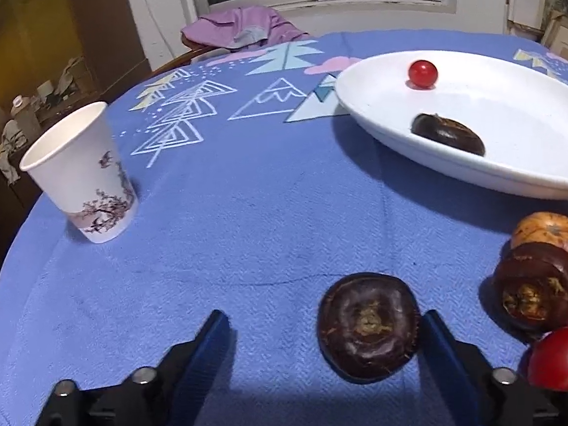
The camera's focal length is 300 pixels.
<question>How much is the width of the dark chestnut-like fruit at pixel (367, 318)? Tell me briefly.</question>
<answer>Best guess: 3.8 centimetres.</answer>
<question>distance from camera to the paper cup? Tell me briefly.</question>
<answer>12.9 centimetres.</answer>
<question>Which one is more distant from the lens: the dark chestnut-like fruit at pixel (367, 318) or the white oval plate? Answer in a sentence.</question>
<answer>That's the white oval plate.</answer>
